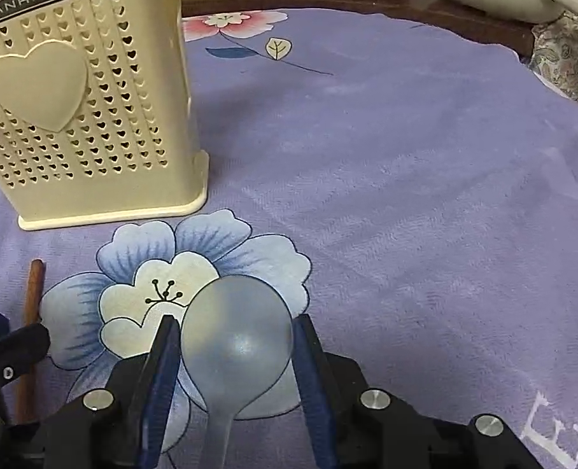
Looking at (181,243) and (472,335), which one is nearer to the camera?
(472,335)

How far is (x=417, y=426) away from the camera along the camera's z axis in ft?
0.230

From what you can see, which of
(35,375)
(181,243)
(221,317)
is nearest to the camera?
(221,317)

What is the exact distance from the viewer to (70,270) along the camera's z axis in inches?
7.70

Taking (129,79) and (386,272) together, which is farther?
(386,272)

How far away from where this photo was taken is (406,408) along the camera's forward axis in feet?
0.249

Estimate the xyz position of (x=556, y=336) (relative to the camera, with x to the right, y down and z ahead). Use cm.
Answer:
(13.1, 4.9, 15.3)

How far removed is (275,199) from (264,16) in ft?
1.214

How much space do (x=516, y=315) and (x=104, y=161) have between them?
0.224 meters

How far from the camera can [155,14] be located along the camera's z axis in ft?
0.452

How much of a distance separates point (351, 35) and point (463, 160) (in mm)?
253

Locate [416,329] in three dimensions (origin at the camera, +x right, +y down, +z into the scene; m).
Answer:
(0.057, 0.042, 0.164)

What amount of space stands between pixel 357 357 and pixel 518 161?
6.96 inches

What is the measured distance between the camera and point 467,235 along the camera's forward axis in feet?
0.640

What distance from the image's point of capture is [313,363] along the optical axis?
97mm

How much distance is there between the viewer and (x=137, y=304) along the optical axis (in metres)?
0.181

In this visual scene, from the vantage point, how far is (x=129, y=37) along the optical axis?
0.467 ft

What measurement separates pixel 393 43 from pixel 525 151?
0.219 m

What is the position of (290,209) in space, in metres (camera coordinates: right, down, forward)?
(0.001, -0.014, 0.221)

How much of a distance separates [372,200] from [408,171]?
35 millimetres

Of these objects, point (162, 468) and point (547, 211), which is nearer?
point (162, 468)

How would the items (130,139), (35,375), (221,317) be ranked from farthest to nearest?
(130,139) > (35,375) > (221,317)

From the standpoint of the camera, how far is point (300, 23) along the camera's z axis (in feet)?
1.453
